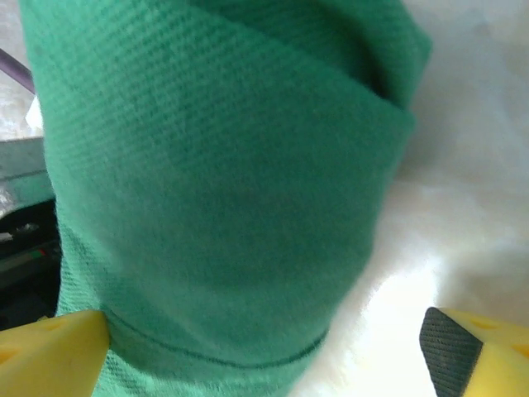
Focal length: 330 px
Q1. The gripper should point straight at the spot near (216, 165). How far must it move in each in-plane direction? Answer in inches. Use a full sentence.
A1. Getting the TCP in line with the spot near (216, 165) takes 0 inches to the left and 2 inches up.

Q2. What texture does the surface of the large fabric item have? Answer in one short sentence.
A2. It has a fine ribbed or knit-like texture.

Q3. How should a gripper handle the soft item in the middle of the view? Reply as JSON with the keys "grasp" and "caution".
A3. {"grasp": "pinch a fold or edge of the fabric between the fingers", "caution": "lift slowly so it doesn't slip or unfold, and avoid catching the things beside it"}

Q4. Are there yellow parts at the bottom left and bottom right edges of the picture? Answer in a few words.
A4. Yes, on both sides.

